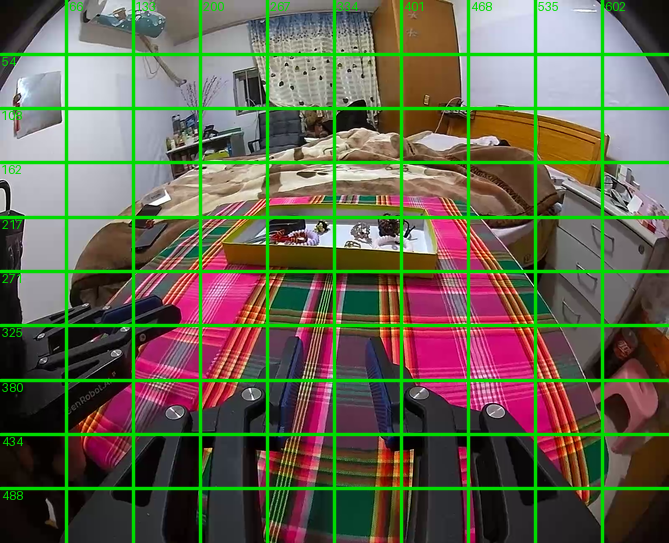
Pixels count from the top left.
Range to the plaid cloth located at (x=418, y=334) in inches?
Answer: 8.8 inches
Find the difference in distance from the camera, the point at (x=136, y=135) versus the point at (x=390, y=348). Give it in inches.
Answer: 49.0 inches
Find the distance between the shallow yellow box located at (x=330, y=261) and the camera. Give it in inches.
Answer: 12.1 inches
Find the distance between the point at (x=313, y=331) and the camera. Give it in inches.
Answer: 9.3 inches
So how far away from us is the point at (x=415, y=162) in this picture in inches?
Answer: 44.4 inches
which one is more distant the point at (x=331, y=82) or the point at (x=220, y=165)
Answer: the point at (x=331, y=82)
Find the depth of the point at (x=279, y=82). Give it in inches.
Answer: 81.2 inches
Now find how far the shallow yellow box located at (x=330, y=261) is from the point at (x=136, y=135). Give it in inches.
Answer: 94.0 inches
